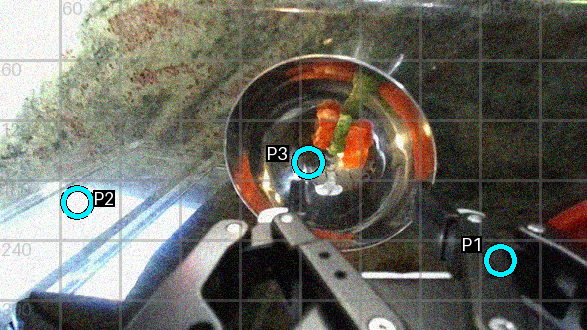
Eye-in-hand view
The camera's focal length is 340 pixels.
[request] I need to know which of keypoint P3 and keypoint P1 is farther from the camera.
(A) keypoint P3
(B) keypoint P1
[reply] A
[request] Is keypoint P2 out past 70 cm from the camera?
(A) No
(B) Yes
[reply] A
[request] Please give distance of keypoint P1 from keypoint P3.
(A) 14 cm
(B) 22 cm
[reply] A
